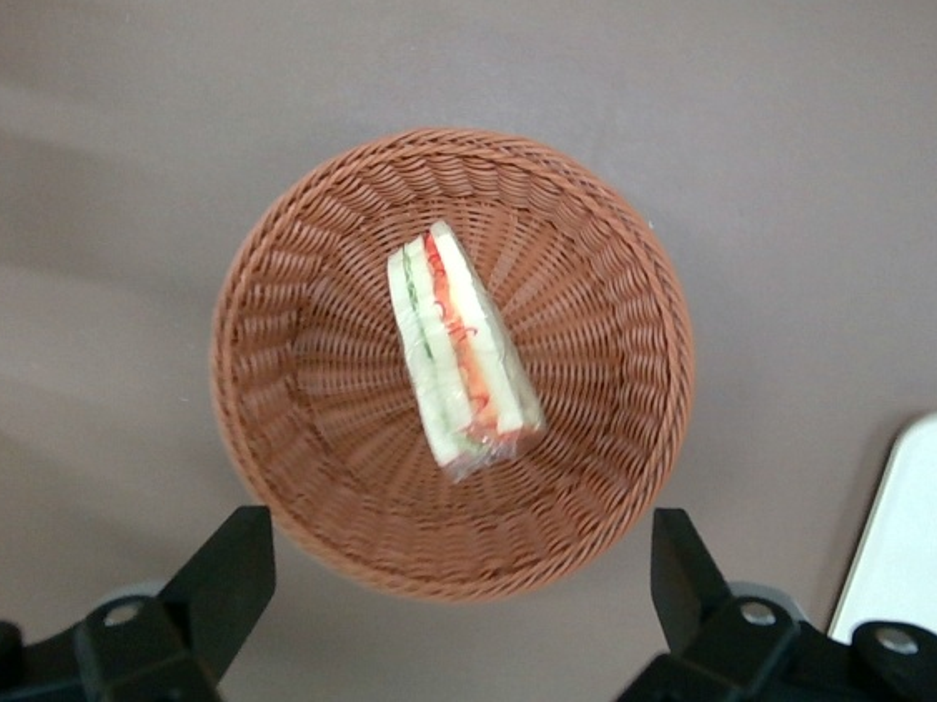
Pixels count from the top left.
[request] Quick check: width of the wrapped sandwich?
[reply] The wrapped sandwich is approximately 2.2 in in width.
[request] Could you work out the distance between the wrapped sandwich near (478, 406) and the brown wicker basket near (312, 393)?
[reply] In the real scene, the wrapped sandwich near (478, 406) and the brown wicker basket near (312, 393) are separated by 6.5 in, point to point.
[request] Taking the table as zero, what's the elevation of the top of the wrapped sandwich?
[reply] The top of the wrapped sandwich is 5.2 in above the table.
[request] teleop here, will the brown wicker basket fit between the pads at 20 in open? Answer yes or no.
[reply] yes
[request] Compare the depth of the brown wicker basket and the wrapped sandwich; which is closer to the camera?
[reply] In this photo, of the brown wicker basket and the wrapped sandwich, the one closer to the camera is the wrapped sandwich.
